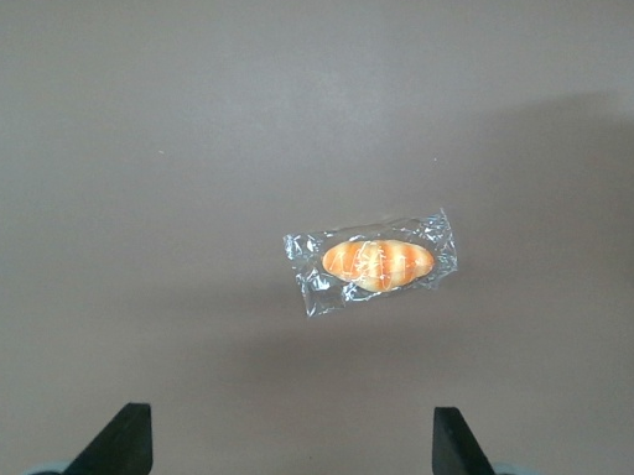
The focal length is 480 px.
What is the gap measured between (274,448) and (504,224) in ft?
1.315

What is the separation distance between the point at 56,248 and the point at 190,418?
0.265 m

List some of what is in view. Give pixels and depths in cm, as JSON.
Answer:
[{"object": "wrapped roll", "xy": [377, 261], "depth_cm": 55.7}]

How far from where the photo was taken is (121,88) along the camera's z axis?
0.561 meters

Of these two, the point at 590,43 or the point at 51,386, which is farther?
the point at 51,386

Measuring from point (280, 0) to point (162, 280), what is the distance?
35.7cm

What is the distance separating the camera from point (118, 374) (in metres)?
0.595

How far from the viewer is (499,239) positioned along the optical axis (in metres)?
0.584

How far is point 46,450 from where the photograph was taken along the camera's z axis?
60.6 centimetres

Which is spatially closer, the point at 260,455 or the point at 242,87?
the point at 242,87

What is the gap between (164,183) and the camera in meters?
0.573

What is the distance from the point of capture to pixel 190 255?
22.86 inches

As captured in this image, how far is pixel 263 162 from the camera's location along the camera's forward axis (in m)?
0.572

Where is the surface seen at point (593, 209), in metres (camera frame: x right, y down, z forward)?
(0.340, -0.034, 0.582)

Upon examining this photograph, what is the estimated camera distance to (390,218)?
57.9 cm

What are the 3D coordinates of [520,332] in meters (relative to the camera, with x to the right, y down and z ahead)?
(0.255, 0.118, 0.596)

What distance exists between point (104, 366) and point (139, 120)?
303 millimetres
